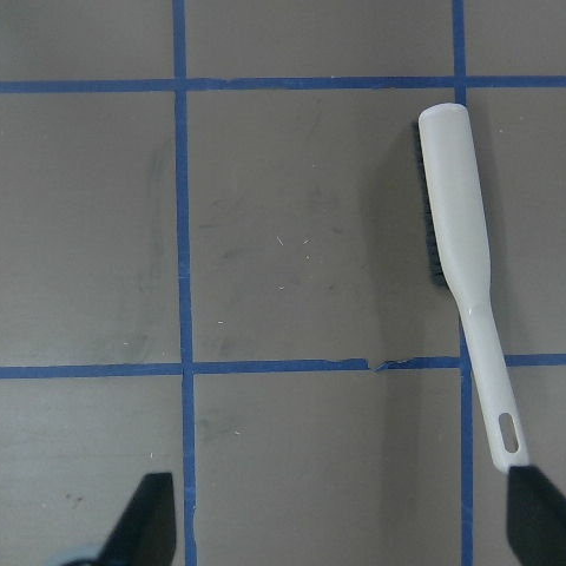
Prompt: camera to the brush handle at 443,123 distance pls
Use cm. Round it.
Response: 41

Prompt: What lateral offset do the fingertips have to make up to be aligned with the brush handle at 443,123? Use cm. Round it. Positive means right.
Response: 10

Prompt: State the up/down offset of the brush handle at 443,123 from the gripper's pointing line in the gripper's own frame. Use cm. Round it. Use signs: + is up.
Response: 15

